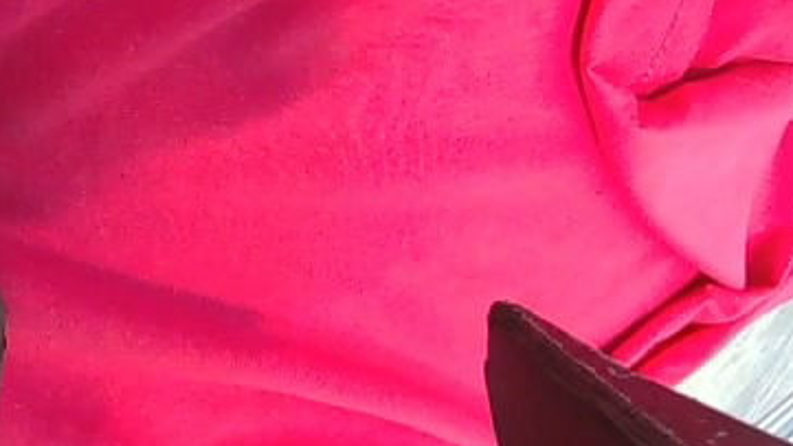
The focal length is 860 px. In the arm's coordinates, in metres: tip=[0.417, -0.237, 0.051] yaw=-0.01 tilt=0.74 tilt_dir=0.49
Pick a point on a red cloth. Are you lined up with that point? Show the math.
Red cloth: pixel (271, 27)
Spot straight below the gripper: (141, 232)
Error right in the image ~ 0.031 m
Error up in the image ~ 0.036 m
Image right, in the arm's axes = (cos(yaw), sin(yaw)) = (cos(-0.01), sin(-0.01)) = (1.000, -0.010)
Image up, in the arm's axes = (-sin(yaw), cos(yaw)) = (0.010, 1.000)
Move = error right * image right + error up * image up = 0.031 * (1.000, -0.010) + 0.036 * (0.010, 1.000) = (0.031, 0.036) m
Goal = tip + move = (0.417, -0.237) + (0.031, 0.036) = (0.448, -0.201) m
Length of the move = sqrt(0.031**2 + 0.036**2) = 0.048 m
Lined up (within 0.02 m)? 0.048 >= 0.02, so no
